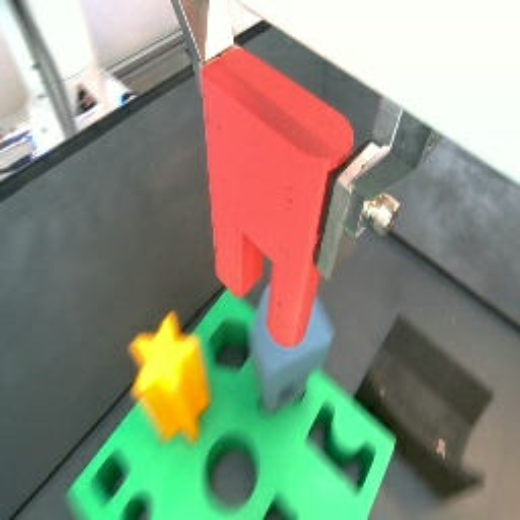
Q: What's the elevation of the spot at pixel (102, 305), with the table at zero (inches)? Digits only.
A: 3
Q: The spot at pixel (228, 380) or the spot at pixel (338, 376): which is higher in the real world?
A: spot at pixel (228, 380)
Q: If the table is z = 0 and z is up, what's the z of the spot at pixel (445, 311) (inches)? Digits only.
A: 0
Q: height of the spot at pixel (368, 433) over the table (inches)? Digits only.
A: 2
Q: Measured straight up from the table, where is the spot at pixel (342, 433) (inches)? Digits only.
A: 2
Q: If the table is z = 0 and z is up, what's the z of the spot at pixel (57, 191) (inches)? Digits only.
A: 6
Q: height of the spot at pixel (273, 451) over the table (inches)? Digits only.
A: 2
